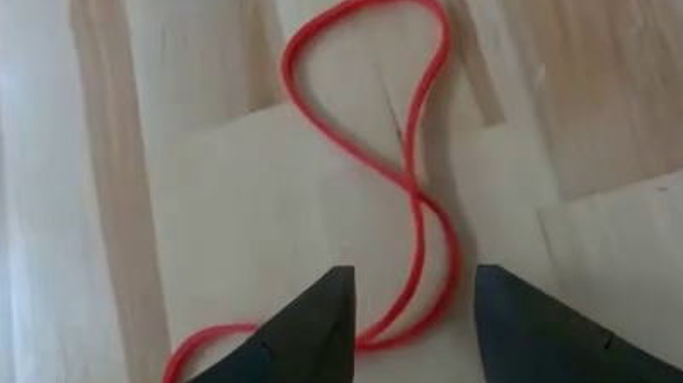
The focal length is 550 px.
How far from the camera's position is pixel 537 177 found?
0.118m

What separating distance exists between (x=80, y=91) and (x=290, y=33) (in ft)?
0.208

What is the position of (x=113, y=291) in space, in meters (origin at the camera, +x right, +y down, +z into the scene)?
(-0.057, 0.025, 0.141)

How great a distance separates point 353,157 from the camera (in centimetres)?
13.2

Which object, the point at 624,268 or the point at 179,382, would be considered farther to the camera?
the point at 179,382

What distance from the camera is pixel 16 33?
17.2 centimetres

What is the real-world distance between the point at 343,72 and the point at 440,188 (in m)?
0.039

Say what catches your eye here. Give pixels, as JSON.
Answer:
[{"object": "red band", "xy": [402, 176]}]

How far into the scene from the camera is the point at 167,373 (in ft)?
0.429

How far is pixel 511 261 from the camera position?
116 mm

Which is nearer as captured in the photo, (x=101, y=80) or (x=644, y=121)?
(x=644, y=121)

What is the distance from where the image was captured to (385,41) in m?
0.136

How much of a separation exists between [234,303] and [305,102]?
0.169 feet

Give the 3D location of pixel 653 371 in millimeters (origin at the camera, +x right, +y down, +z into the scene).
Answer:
(37, 21, 62)

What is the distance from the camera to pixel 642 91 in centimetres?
11.6

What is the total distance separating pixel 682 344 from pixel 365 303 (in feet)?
0.210

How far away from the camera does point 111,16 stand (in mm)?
163

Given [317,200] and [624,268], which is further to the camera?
[317,200]
